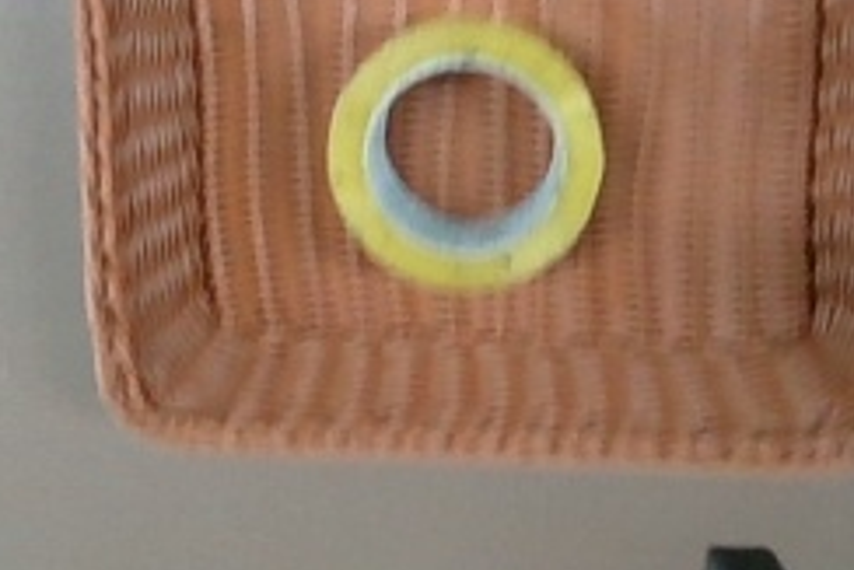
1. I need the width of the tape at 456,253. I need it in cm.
about 11.4 cm
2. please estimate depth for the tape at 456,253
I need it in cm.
about 57.1 cm
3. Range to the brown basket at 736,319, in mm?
about 608 mm
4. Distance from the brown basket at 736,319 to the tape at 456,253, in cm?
about 13.7 cm
